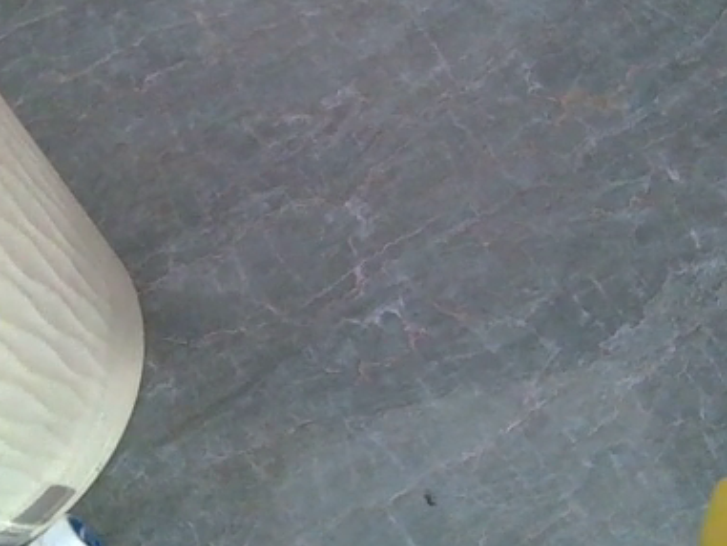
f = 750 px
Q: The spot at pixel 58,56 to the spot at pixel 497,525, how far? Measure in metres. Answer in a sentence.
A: From the spot at pixel 58,56 to the spot at pixel 497,525 it is 0.438 m.
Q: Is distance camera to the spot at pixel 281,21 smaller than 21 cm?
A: no
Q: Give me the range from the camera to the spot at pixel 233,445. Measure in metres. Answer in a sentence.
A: The camera is separated from the spot at pixel 233,445 by 0.403 m.
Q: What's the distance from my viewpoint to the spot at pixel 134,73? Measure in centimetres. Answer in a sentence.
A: Measured from the camera, the spot at pixel 134,73 is 52.0 cm away.
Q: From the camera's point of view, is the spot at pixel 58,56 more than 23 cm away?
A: yes
